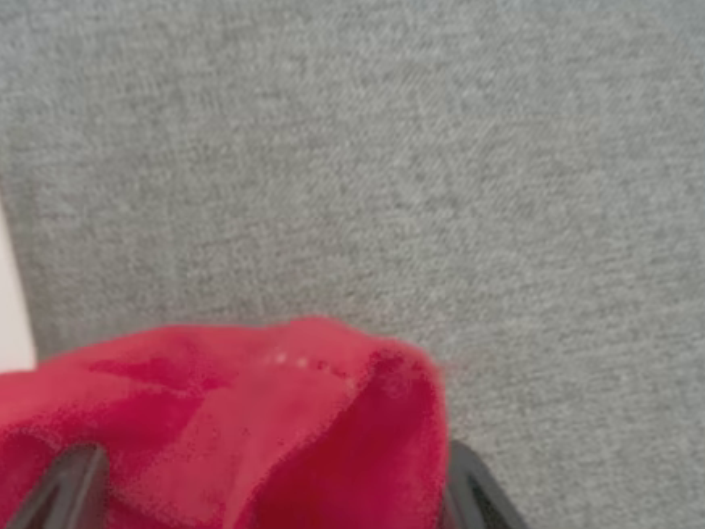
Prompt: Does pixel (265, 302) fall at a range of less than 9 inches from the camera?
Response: Yes.

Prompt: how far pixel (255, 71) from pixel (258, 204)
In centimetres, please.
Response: About 2.3 centimetres.

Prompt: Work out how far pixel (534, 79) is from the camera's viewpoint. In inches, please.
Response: About 5.6 inches.

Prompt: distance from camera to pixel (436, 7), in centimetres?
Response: About 14.6 centimetres.

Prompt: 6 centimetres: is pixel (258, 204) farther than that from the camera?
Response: Yes.

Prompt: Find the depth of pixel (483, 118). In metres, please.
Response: About 0.139 metres.

